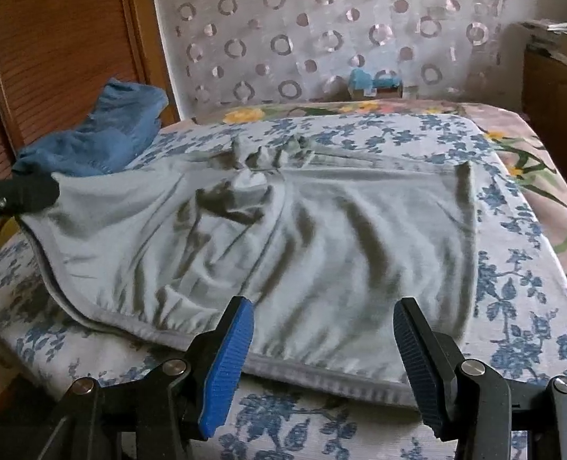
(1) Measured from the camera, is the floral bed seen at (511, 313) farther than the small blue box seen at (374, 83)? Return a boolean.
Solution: false
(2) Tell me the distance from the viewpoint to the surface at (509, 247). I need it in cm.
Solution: 20.6 centimeters, roughly.
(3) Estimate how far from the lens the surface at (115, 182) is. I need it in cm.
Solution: Maybe 33.2 centimeters.
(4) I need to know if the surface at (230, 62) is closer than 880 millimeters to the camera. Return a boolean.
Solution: false
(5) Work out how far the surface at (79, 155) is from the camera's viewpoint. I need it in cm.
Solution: About 38.3 centimeters from the camera.
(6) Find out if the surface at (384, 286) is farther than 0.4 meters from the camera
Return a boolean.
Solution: false
